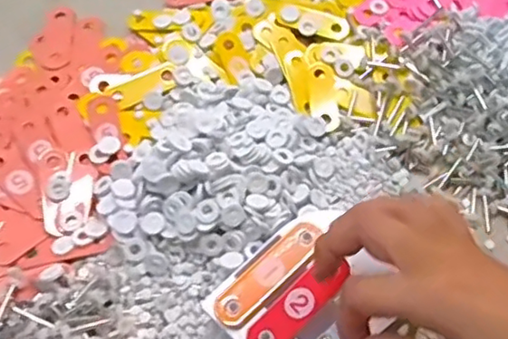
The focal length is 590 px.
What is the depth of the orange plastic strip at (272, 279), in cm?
39.1
